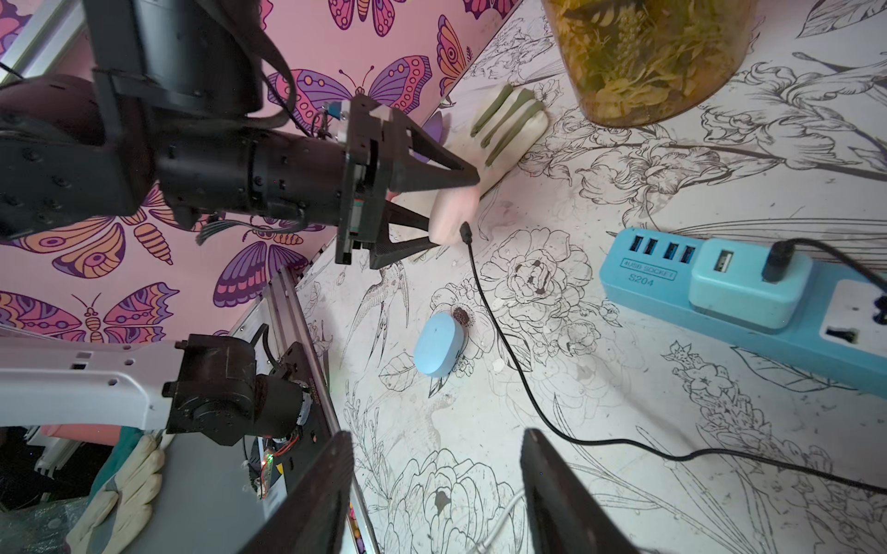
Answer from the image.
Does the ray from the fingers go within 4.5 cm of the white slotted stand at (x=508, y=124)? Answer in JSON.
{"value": false}
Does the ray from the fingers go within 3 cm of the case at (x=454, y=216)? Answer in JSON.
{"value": true}
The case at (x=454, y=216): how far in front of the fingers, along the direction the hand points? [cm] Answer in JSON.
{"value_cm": 17.5}
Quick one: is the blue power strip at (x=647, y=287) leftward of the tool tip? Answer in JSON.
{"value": false}
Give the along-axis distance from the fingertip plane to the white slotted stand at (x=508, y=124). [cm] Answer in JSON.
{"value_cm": 37.4}
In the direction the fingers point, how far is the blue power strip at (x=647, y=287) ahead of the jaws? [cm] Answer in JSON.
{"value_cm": 12.5}
